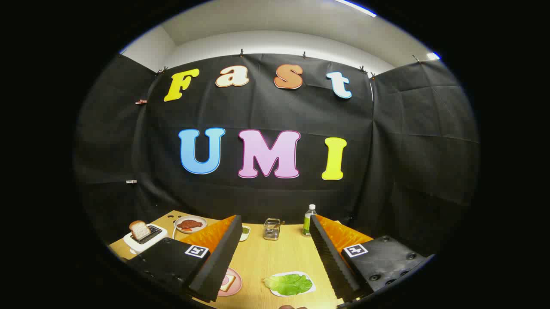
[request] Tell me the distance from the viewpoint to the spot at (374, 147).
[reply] I'd say 851 millimetres.
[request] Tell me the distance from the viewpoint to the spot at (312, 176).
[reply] I'd say 814 millimetres.
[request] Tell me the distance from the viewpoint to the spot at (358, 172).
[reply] I'd say 858 millimetres.
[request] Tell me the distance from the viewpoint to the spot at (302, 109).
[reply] I'd say 805 millimetres.
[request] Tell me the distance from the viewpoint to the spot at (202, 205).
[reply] I'd say 771 millimetres.
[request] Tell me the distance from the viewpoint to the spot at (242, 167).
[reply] I'd say 780 millimetres.
